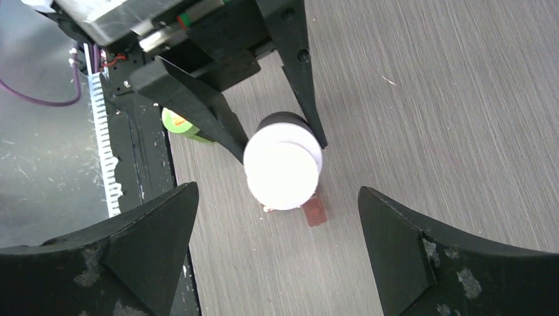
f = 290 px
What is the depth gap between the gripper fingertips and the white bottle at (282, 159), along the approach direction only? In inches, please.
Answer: 0.6 inches
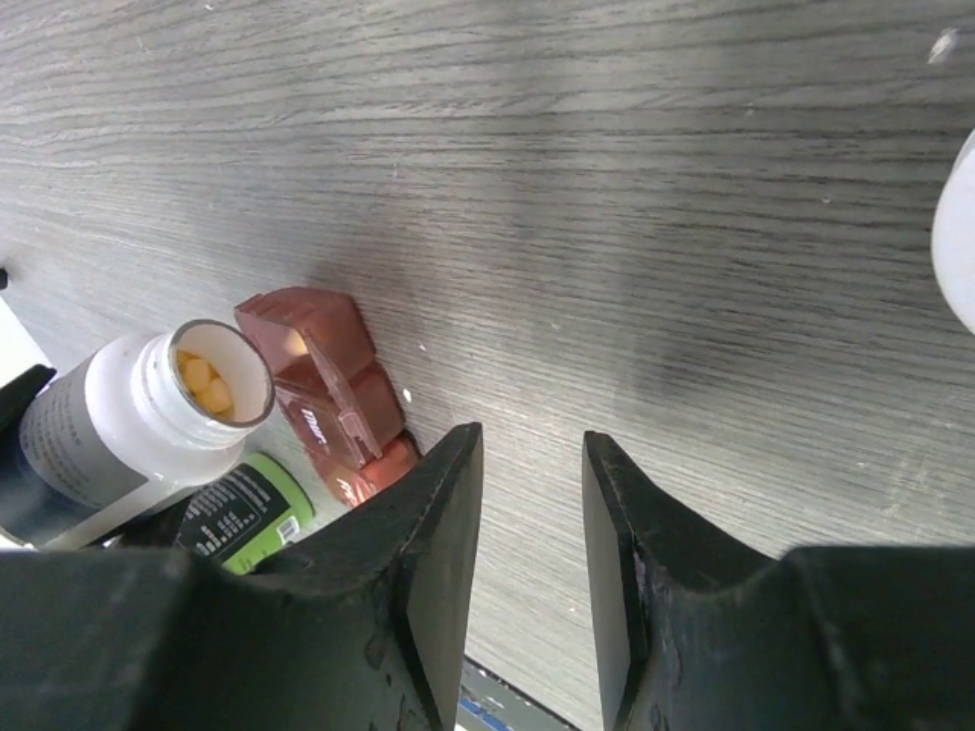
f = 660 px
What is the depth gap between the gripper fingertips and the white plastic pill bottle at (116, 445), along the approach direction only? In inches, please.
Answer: 0.5 inches
